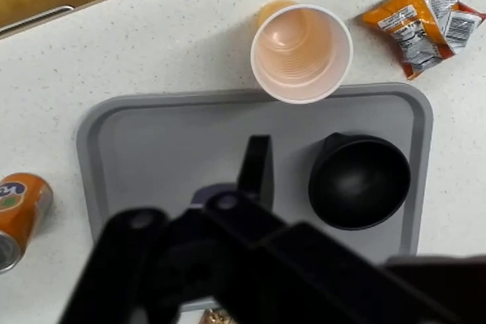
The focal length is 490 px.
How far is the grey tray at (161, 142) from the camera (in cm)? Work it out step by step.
Actual size ≈ 41.3 cm
Opposite edges: (84, 186), (426, 170)
Size in the image = √((426 - 84)² + (186 - 170)²) = 342 px
Distance = focal length · actual size / size in the image = 490 · 41.3 / 342 = 59.2 cm
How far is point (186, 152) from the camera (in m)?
0.57
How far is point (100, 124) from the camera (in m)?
0.53
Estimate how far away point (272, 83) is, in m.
0.46
